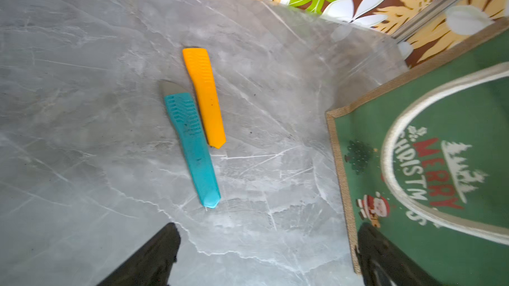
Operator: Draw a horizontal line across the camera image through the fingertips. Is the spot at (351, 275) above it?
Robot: no
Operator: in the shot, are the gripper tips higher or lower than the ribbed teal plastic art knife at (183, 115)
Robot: lower
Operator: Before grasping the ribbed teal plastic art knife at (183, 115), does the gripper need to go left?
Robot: yes
